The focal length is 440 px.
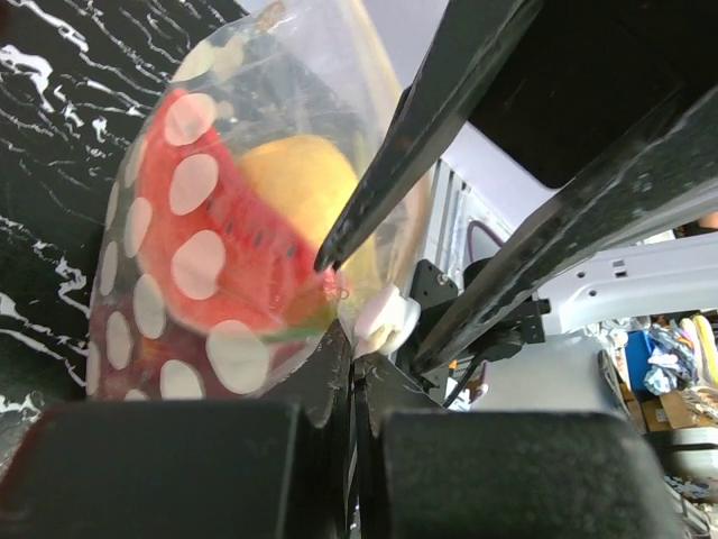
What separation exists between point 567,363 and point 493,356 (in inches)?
14.79

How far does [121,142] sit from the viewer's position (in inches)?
13.75

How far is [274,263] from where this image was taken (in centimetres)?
15.9

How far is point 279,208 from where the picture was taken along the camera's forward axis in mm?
163

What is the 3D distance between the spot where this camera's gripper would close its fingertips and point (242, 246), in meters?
0.056

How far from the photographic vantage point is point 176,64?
0.415m

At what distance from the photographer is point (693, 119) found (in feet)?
0.274

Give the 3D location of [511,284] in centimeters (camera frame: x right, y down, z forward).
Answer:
(3.3, 0.2, 9.5)

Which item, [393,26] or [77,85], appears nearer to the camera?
[77,85]

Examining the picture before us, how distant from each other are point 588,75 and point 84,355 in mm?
308

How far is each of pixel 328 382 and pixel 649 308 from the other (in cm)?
35.9

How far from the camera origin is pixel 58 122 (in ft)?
1.060

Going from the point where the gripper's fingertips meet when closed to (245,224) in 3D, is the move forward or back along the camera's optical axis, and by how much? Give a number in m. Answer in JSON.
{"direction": "forward", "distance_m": 0.019}

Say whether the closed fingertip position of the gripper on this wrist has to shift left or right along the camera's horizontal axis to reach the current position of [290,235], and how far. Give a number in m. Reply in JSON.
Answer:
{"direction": "left", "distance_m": 0.024}

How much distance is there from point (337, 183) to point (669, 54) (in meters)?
0.104

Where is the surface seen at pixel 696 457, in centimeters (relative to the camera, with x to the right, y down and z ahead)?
(177.9, 97.5, 229.5)

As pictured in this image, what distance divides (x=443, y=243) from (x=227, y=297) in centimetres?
46.0

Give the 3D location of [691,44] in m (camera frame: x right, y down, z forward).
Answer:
(0.072, -0.050, 0.095)

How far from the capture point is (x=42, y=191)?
0.298 metres

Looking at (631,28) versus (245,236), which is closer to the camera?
(631,28)

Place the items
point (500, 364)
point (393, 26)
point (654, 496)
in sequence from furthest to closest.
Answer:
point (500, 364)
point (393, 26)
point (654, 496)

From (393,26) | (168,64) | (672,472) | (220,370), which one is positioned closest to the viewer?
(220,370)

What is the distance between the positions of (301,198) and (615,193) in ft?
0.349

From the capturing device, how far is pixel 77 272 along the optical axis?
0.294 meters

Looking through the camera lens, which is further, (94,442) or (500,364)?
(500,364)

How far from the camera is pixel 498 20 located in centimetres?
9.0

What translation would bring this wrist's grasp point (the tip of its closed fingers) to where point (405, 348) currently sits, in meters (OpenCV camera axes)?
(0.049, 0.060, 0.312)
